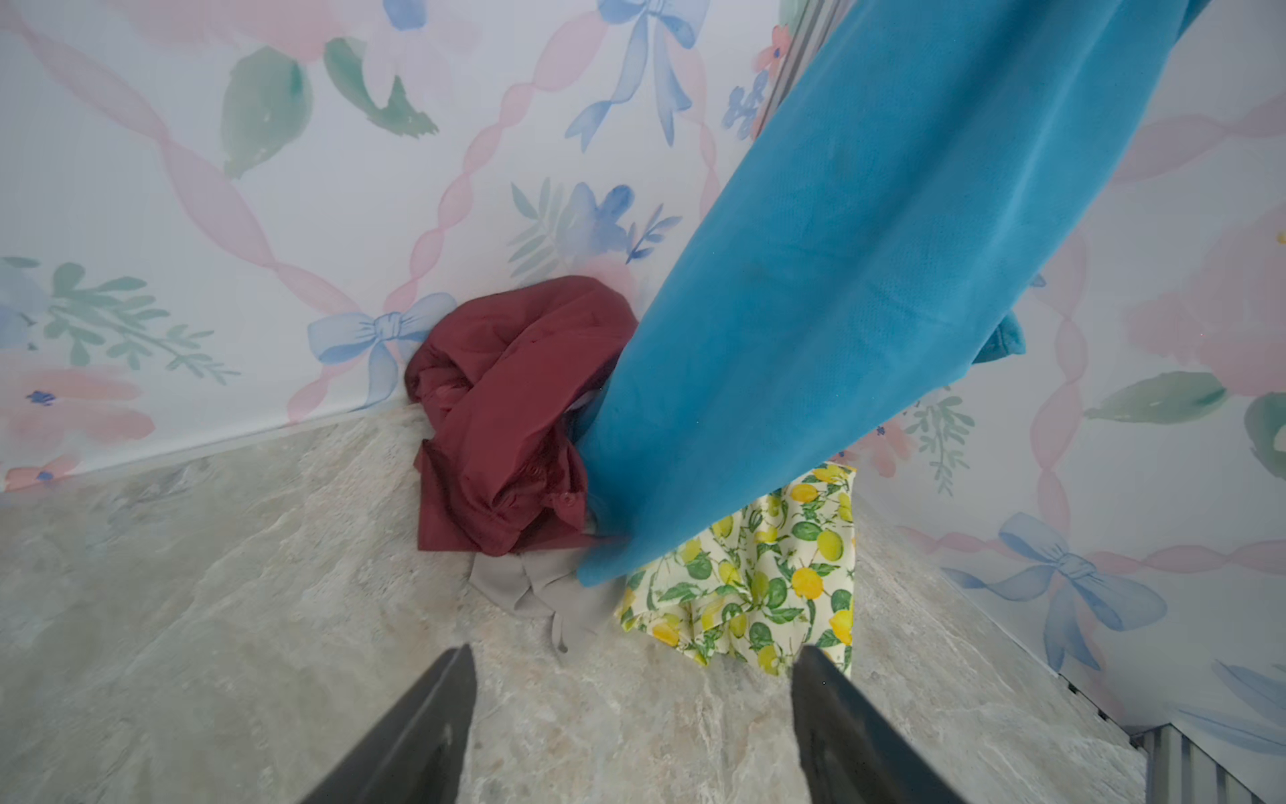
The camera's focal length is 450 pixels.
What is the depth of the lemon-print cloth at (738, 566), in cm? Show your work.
True size ≈ 15.6 cm
Edge pixels: (650, 563), (853, 570)
Size in the image = √((853 - 650)² + (570 - 563)²) = 203 px
Distance from the camera = focal length · true size / size in the image = 450 · 15.6 / 203 = 34.6 cm
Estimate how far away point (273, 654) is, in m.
0.31
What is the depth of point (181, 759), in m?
0.26
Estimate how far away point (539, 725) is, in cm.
32.4
